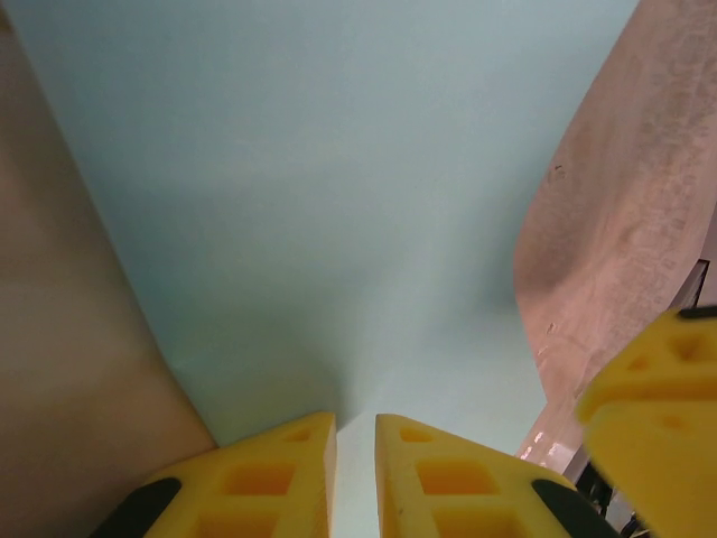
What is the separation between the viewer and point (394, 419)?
0.085 meters

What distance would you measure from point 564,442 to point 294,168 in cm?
26.6

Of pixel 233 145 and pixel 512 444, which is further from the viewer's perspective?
pixel 512 444

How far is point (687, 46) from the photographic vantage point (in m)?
0.215

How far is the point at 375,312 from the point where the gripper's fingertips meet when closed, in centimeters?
2.6

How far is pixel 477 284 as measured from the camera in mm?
127

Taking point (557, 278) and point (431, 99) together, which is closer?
point (431, 99)

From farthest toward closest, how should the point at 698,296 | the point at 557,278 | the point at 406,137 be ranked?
the point at 698,296
the point at 557,278
the point at 406,137

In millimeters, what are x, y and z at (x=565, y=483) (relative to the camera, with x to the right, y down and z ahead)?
(31, 30, 63)

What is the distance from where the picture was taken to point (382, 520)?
0.269 feet

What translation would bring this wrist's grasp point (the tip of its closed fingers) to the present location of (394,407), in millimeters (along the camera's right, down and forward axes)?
(10, 0, 20)

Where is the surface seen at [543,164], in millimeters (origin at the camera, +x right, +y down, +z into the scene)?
(60, -34, 136)

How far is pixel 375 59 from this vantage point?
0.252 feet

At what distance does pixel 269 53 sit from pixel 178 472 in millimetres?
62

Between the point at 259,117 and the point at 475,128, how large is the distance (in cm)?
6.1

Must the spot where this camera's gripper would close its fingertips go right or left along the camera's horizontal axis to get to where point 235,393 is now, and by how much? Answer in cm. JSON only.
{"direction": "left", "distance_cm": 2.0}

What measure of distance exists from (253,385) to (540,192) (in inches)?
4.29

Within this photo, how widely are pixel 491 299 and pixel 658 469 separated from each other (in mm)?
64

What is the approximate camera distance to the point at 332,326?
87mm

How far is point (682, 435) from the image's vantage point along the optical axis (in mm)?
80

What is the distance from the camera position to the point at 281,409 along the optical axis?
0.084 meters

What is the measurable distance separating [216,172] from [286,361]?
3.7 cm

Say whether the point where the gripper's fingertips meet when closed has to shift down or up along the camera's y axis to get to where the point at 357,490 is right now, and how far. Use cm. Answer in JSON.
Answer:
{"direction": "down", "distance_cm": 2.3}

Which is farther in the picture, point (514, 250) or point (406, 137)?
point (514, 250)

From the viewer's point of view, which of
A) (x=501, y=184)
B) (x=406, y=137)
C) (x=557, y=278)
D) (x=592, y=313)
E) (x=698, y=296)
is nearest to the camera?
(x=406, y=137)

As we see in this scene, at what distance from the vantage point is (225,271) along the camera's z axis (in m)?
0.066

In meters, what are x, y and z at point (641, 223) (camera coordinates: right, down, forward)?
(0.165, -0.028, 0.249)
